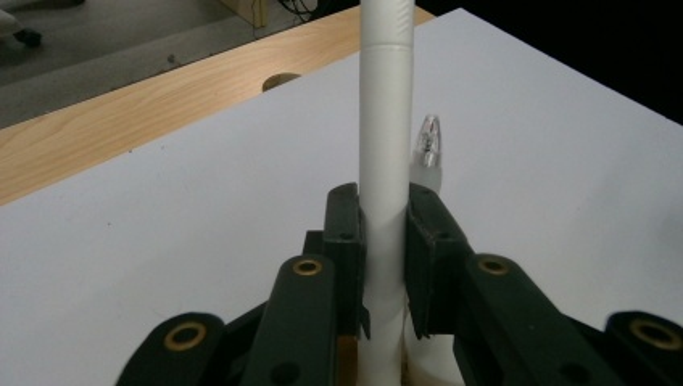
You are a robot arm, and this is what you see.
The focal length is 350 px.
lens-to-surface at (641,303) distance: 0.212 metres
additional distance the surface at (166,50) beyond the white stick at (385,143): 1.260 metres
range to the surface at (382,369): 0.099 metres
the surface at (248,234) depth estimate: 0.210 metres
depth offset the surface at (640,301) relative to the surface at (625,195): -0.055 metres
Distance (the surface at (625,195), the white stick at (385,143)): 0.275 metres
